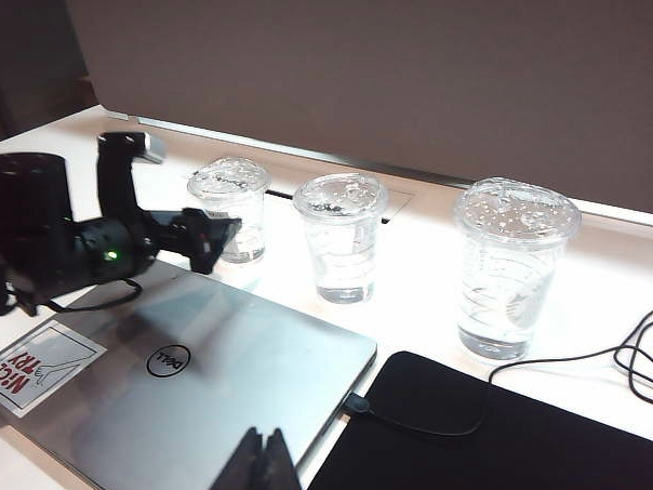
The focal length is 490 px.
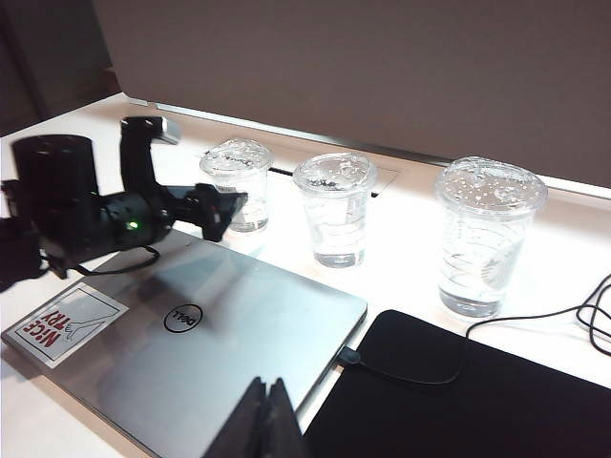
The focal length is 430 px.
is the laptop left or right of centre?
Left
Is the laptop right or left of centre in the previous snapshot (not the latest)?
Left
